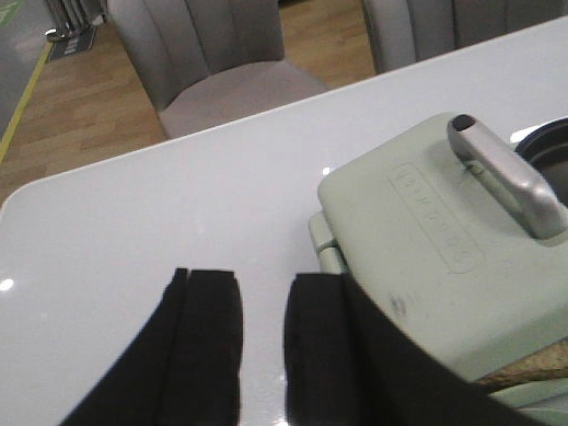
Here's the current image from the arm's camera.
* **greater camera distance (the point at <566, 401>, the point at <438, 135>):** the point at <438, 135>
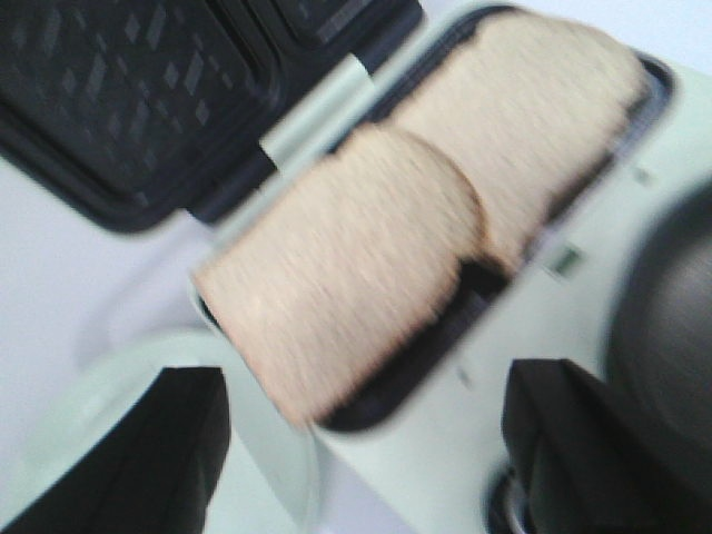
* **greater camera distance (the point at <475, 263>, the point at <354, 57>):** the point at <354, 57>
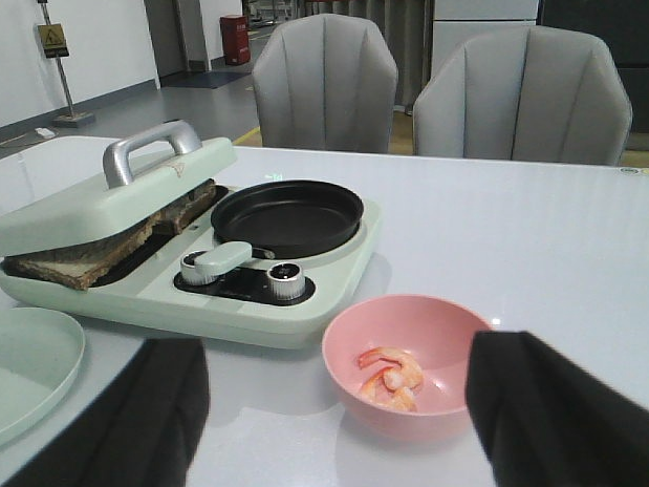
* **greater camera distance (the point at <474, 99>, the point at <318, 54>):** the point at <318, 54>
